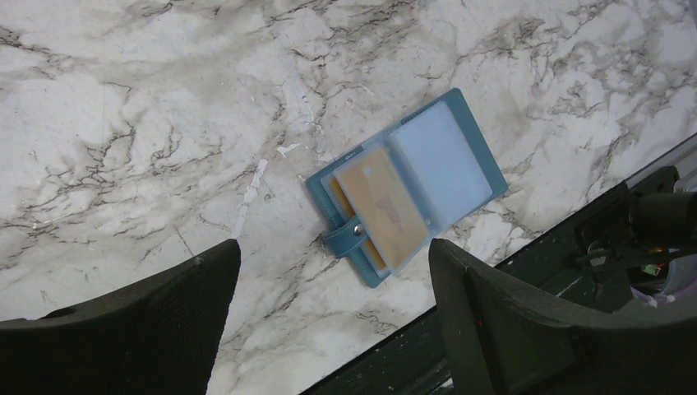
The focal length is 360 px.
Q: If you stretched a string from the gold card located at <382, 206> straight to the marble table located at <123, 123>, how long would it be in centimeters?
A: As the crow flies, the gold card located at <382, 206> to the marble table located at <123, 123> is 19.0 cm.
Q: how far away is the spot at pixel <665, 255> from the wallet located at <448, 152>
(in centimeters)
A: The distance of the wallet located at <448, 152> from the spot at pixel <665, 255> is about 32.8 cm.
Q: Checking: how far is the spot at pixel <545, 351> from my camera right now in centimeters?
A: The distance between the lens and the spot at pixel <545, 351> is 6.4 cm.
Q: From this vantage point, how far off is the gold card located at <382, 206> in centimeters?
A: The gold card located at <382, 206> sits 28.2 cm from the camera.
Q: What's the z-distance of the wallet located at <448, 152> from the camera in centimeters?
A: In this image, the depth of the wallet located at <448, 152> is roughly 30.4 cm.
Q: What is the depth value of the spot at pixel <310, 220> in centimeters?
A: The picture puts the spot at pixel <310, 220> at a depth of 27.8 cm.
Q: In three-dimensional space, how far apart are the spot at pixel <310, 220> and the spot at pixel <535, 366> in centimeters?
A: The distance from the spot at pixel <310, 220> to the spot at pixel <535, 366> is 22.2 cm.
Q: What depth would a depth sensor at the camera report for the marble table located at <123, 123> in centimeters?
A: From the look of it, the marble table located at <123, 123> is 23.3 cm from the camera.
